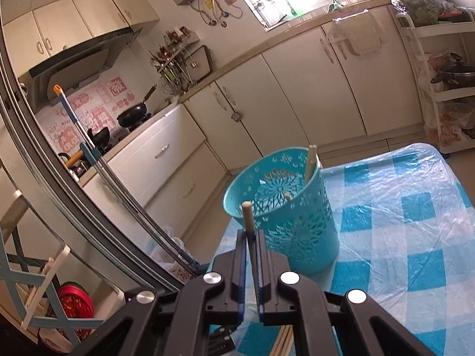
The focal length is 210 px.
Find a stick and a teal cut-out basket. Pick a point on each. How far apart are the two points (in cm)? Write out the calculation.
Stick: at (273, 355), depth: about 21.4 cm
Teal cut-out basket: at (298, 227), depth: about 23.4 cm
Offset in the image plane: about 17.9 cm
Depth offset = 23.4 - 21.4 = 2.0 cm
Straight-line distance = sqrt(offset in the image plane^2 + depth offset^2) = sqrt(17.9^2 + 2.0^2) = 18.0 cm
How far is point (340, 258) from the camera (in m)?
0.292
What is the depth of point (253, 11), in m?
1.252
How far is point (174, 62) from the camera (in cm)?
163.3
